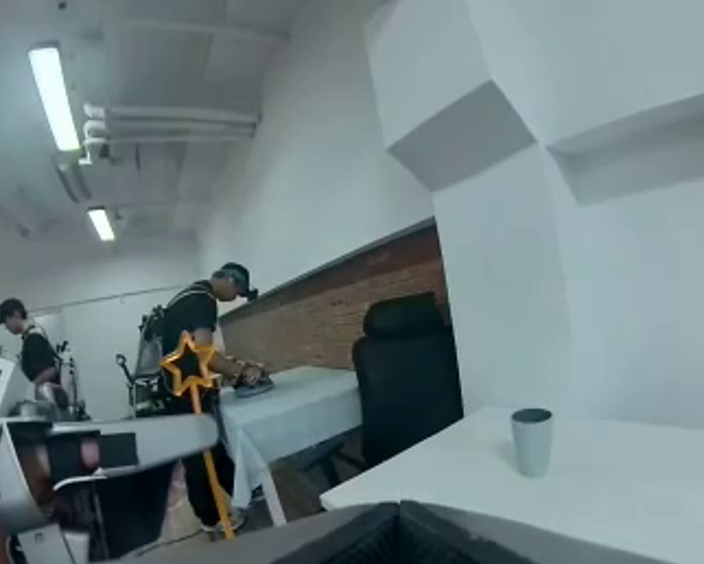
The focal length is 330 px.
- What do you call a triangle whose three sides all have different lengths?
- A scalene triangle
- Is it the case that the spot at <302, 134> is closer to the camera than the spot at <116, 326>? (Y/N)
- Y
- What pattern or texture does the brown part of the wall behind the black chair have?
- Brick pattern
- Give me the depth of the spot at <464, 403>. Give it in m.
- Estimated at 1.01m.
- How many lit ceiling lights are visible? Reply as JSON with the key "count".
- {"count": 2}
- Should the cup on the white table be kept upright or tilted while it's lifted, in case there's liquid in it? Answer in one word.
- Upright
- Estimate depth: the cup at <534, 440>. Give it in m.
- 0.48m.
